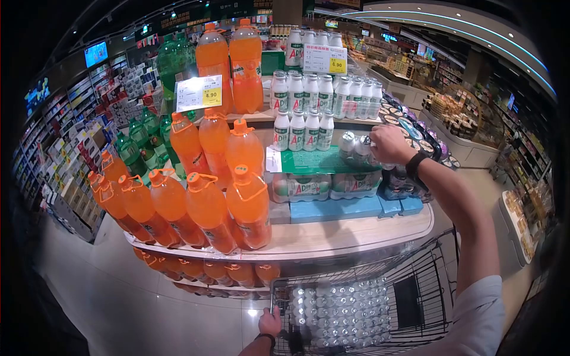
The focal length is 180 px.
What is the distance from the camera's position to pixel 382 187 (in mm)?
672

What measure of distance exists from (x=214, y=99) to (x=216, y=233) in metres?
0.365

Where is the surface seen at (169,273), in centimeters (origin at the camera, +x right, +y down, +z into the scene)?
(-63.0, 51.0, 72.2)

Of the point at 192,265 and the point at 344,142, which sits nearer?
the point at 344,142

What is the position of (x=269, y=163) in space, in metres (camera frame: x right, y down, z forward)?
(-0.059, -0.043, 0.572)

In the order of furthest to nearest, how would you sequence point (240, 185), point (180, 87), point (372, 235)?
1. point (372, 235)
2. point (180, 87)
3. point (240, 185)

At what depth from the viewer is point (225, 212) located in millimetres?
430

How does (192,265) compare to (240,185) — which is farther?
(192,265)

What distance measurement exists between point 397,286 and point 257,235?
0.769 m

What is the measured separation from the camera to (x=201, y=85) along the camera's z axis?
44.1 centimetres

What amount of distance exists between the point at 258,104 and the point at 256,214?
368mm

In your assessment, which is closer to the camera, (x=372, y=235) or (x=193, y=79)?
(x=193, y=79)

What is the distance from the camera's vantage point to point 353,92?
533mm

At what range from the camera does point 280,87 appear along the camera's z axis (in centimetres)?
50.3

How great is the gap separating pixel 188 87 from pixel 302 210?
0.548 m

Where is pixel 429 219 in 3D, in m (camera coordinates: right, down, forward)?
(0.654, 0.197, 0.649)

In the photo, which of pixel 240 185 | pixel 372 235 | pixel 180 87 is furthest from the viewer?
pixel 372 235

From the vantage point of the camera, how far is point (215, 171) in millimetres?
590

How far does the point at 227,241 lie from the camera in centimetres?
49.5

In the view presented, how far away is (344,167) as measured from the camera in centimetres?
56.7

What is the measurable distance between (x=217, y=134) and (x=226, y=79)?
0.181m

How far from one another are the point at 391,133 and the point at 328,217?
1.210 ft

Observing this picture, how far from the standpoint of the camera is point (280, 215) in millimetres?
615
